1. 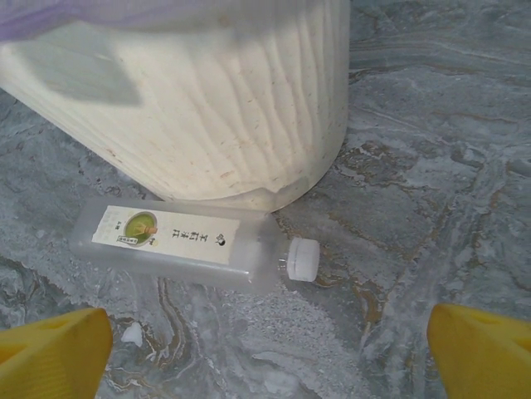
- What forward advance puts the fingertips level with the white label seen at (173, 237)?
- The remaining forward travel before the fingers are even with the white label seen at (173, 237) is 13.6 cm.
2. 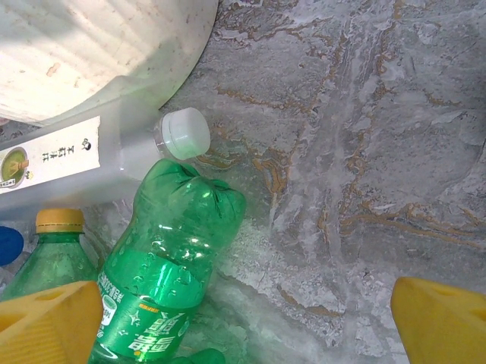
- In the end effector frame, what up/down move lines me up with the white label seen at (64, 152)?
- Viewed through the wrist-mounted camera, the white label seen at (64, 152) is displaced vertically from the gripper's boresight by 0.9 cm up.
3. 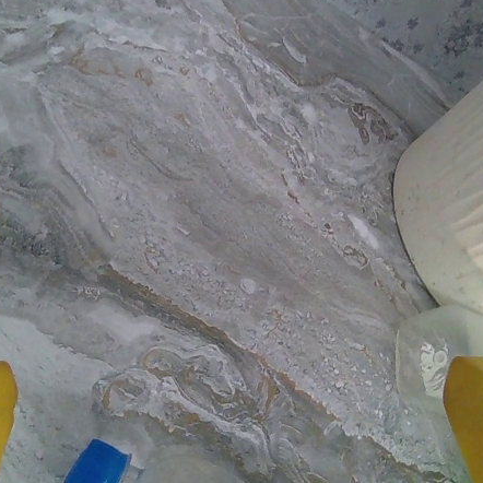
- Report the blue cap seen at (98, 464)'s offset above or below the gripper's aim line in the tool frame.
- In the eye-in-hand camera, the up/down gap between the gripper's aim and the blue cap seen at (98, 464) is 8.8 cm down.
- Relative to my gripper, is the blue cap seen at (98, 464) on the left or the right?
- From the hand's current position, the blue cap seen at (98, 464) is to the left.
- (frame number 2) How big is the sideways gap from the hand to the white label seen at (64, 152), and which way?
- Laterally, the white label seen at (64, 152) lies away from the gripper tips by 11.5 cm left.
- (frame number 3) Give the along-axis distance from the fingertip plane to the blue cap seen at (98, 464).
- The blue cap seen at (98, 464) lies ahead of the gripper tips, along the gripper axis, by 4.2 cm.
